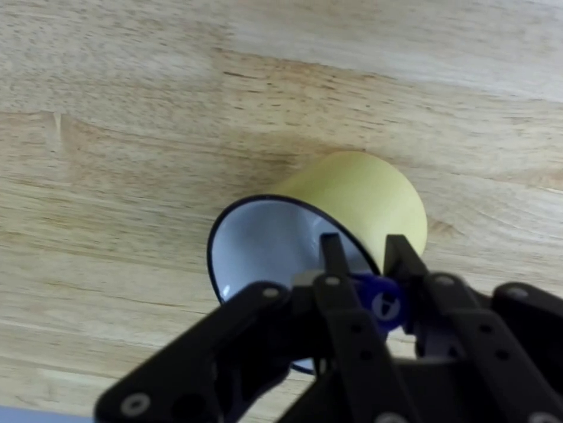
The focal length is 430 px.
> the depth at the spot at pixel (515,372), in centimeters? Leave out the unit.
8.2
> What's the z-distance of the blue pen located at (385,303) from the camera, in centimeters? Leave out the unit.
14.1
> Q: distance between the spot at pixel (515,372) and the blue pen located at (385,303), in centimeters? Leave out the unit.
6.0
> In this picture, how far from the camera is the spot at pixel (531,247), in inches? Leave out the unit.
11.4
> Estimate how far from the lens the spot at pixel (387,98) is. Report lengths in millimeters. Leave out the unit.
242
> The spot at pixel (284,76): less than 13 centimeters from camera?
no
